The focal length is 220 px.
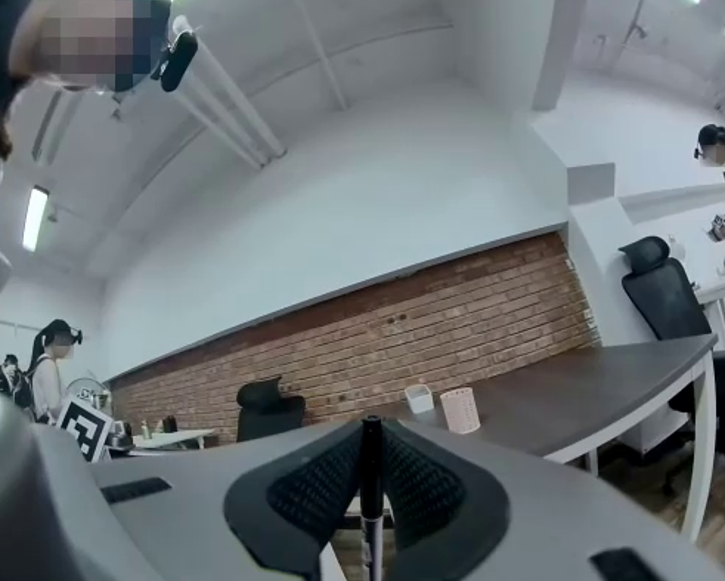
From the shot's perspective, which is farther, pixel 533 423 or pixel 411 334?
pixel 411 334

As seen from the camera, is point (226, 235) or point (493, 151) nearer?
point (493, 151)

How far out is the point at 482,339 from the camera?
3.505 feet

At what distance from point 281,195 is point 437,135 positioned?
1.230m

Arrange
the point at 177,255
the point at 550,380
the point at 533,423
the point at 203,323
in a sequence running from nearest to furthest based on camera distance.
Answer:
1. the point at 533,423
2. the point at 550,380
3. the point at 203,323
4. the point at 177,255

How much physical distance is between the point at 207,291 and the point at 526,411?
2.057 metres

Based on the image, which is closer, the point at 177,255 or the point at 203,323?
the point at 203,323

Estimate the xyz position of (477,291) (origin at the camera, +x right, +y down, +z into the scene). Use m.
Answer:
(0.640, 0.001, 1.148)

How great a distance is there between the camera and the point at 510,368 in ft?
3.205

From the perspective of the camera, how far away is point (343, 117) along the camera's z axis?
68.27 inches

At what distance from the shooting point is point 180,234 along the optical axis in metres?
2.004

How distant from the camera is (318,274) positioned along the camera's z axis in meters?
1.327

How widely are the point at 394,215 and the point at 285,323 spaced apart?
0.985 metres

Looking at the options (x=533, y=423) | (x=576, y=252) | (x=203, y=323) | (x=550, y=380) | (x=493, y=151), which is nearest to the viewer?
(x=533, y=423)

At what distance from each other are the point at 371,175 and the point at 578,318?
1.550 meters

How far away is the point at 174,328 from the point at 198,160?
168.3cm

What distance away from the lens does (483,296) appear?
3.711 ft

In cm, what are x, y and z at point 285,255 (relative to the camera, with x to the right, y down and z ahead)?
(-50.8, -23.8, 144.7)

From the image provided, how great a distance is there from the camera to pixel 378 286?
1.334m

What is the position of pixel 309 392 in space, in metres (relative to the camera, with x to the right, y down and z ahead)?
(-0.335, 0.622, 1.273)

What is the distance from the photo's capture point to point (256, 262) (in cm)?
151.4

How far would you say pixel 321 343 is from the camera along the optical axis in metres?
1.341

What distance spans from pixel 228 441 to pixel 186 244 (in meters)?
1.820
